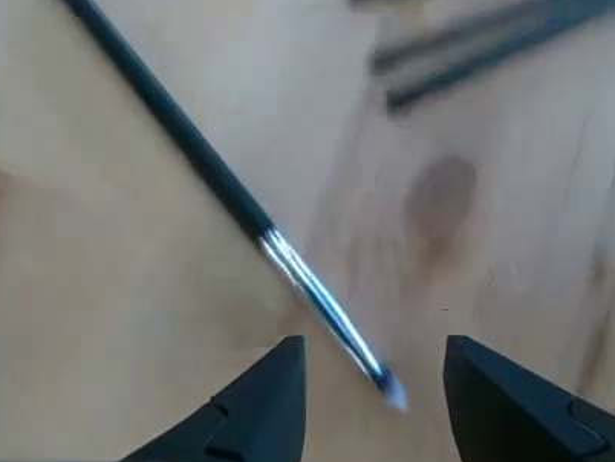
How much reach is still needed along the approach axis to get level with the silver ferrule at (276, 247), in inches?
0.8 inches
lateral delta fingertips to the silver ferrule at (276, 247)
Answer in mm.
Left by 25 millimetres
